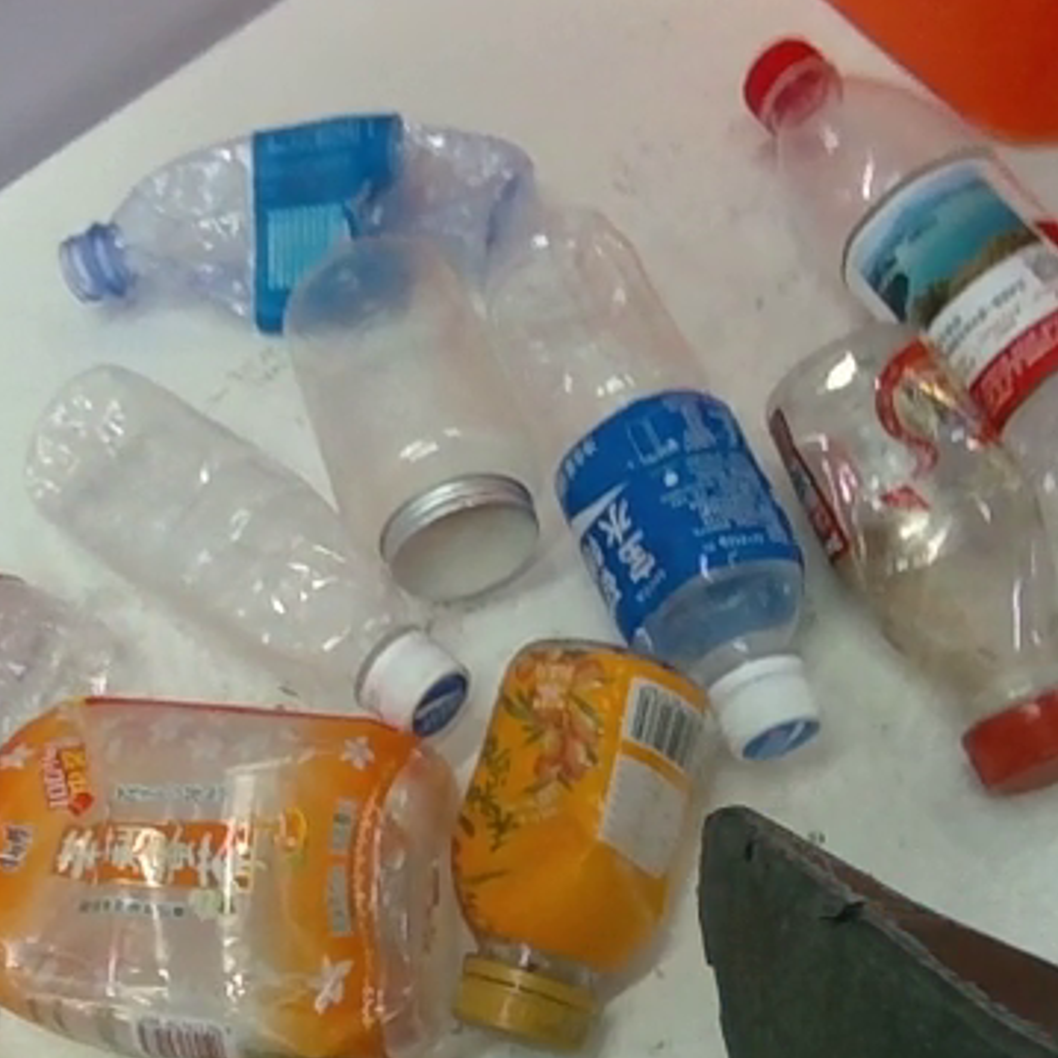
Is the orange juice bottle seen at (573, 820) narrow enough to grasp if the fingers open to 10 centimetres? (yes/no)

yes

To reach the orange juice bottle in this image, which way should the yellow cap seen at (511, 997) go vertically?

up

